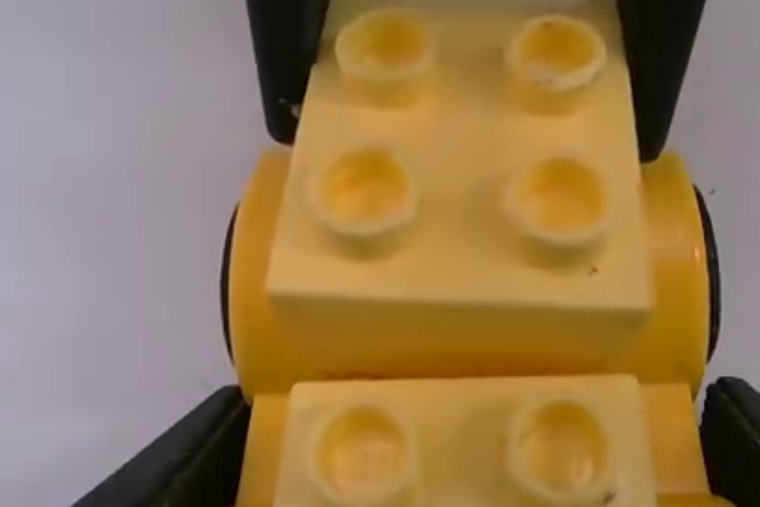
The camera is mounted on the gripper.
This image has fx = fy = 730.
**Question:** Say the depth of the pale yellow block at pixel (462, 491).
**Answer:** 58 millimetres.

**Question:** Looking at the image, how far left or right of the fingertips is the pale yellow block at pixel (462, 491)?
**Answer:** Left 2 millimetres.

